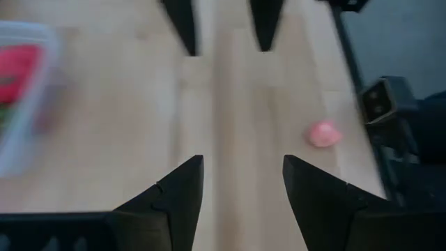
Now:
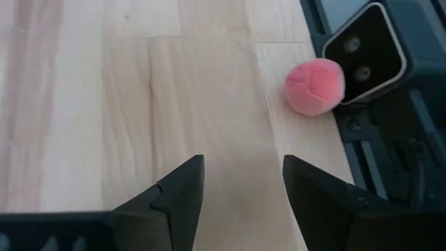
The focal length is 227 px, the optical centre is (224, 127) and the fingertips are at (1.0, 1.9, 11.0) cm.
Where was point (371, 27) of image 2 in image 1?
[381, 88]
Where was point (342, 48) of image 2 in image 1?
[369, 96]
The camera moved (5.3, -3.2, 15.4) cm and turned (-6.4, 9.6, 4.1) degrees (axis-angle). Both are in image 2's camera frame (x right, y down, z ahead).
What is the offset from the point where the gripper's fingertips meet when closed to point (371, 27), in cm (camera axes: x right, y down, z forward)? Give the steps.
Same point in image 1: (381, 88)
Lens distortion: small
Without the rotation = (381, 88) rotated by (6.4, -9.6, -4.1) degrees = (330, 57)
Parallax in x = 330 - 371 = -41 px
Pixels from centre = 330 - 224 = 106 px
Depth = (focal length · move right - pixels from centre · move ahead) / parallax = (227 · 5.3 - 106 · 15.4) / (-41) = (1203.1 - 1632.4) / (-41) = -429.3 / (-41) = 10.5 cm
Right of the camera = (x - centre x) · depth / focal length = (371 - 224) · 10.5 / 227 = 6.8 cm
Down from the camera = (y - centre y) · depth / focal length = (27 - 127) · 10.5 / 227 = -4.6 cm
Offset = (right, down, depth) - fingertips = (6.8, -4.6, 10.5) - (1.0, 1.9, 11.0) = (5.8, -6.5, -0.5) cm
Between the fingers? no
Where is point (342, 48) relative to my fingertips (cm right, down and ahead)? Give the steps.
Same point in image 1: (369, 96)
Lens distortion: small
Without the rotation = (369, 96) rotated by (6.4, -9.6, -4.1) degrees = (320, 65)
Parallax in x = 320 - 342 = -22 px
Pixels from centre = 320 - 224 = 96 px
Depth = (focal length · move right - pixels from centre · move ahead) / parallax = (227 · 5.3 - 96 · 15.4) / (-22) = (1203.1 - 1478.4) / (-22) = -275.3 / (-22) = 12.5 cm
Right of the camera = (x - centre x) · depth / focal length = (342 - 224) · 12.5 / 227 = 6.5 cm
Down from the camera = (y - centre y) · depth / focal length = (48 - 127) · 12.5 / 227 = -4.4 cm
Offset = (right, down, depth) - fingertips = (6.5, -4.4, 12.5) - (1.0, 1.9, 11.0) = (5.5, -6.3, 1.5) cm
Between the fingers? no
